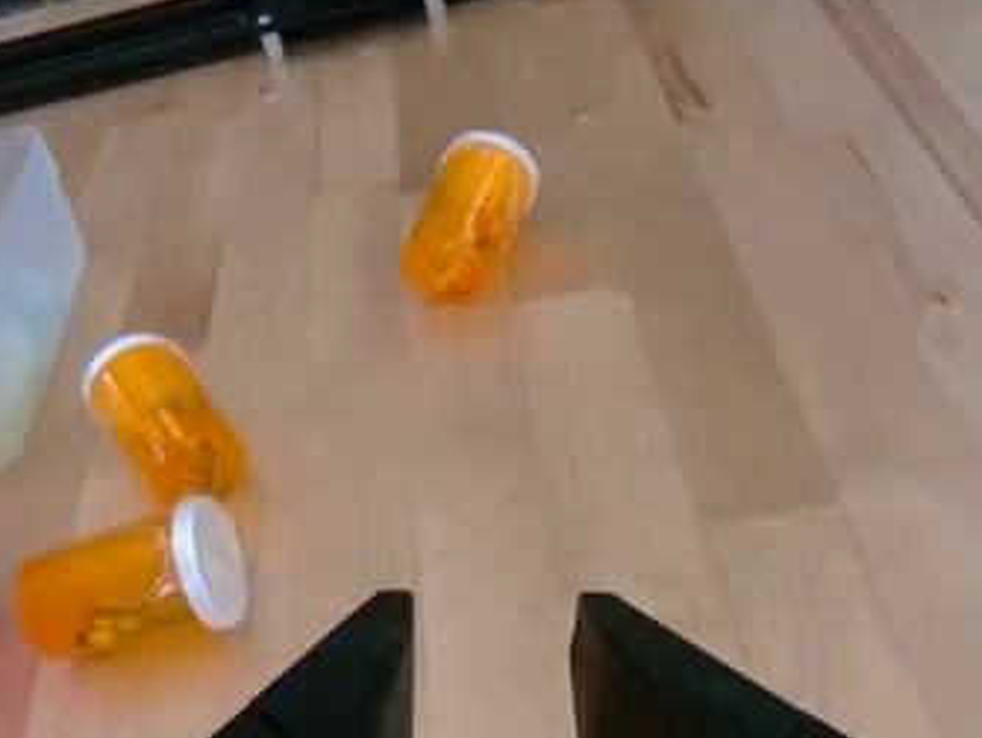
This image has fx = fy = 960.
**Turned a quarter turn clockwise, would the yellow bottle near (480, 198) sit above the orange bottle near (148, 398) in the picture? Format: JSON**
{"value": "no"}

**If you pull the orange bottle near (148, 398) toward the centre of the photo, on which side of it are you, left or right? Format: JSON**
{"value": "right"}

